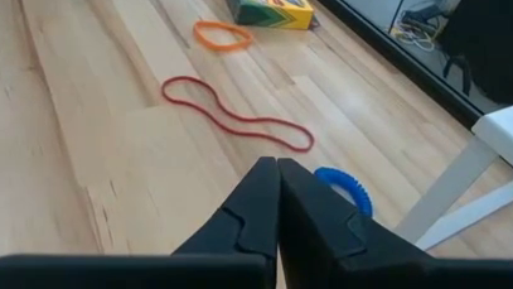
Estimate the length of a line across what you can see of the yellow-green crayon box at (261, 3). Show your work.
Real size: about 10.7 cm
Opposite edges: (226, 0), (311, 8)
Apparent size = sqrt((311 - 226)^2 + (8 - 0)^2) = 85 px
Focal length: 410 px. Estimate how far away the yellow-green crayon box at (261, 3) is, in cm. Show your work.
Depth = focal length * real size / apparent size = 410 * 10.7 / 85 = 51.6 cm
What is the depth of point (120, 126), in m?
0.328
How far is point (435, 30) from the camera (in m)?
2.590
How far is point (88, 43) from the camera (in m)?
0.401
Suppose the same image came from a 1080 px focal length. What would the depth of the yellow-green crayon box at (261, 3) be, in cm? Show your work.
Depth = focal length * real size / apparent size = 1080 * 10.7 / 85 = 136.0 cm
